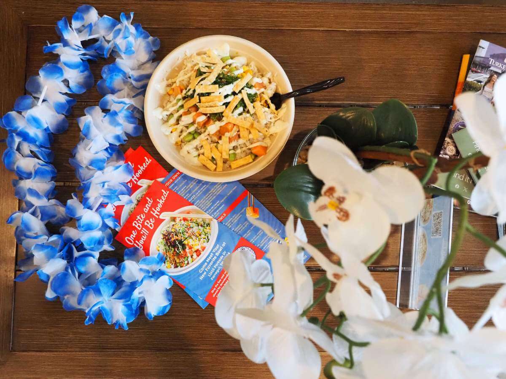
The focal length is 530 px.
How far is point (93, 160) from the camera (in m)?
0.679
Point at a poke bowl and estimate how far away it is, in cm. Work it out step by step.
Location: (218, 108)
Opposite edges: (156, 68), (281, 149)
Size in the image = sqrt((281 - 156)^2 + (149 - 68)^2) = 149 px
Actual size: about 18.9 cm
Distance from the camera = focal length * actual size / size in the image = 530 * 18.9 / 149 = 67.2 cm
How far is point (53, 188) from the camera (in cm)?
70.7
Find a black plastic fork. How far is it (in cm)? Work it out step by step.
Location: (305, 90)
Opposite edges: (271, 101), (344, 78)
Size in the image = sqrt((344 - 271)^2 + (101 - 78)^2) = 77 px
Actual size: about 9.3 cm
Distance from the camera = focal length * actual size / size in the image = 530 * 9.3 / 77 = 64.0 cm
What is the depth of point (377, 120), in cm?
55.9
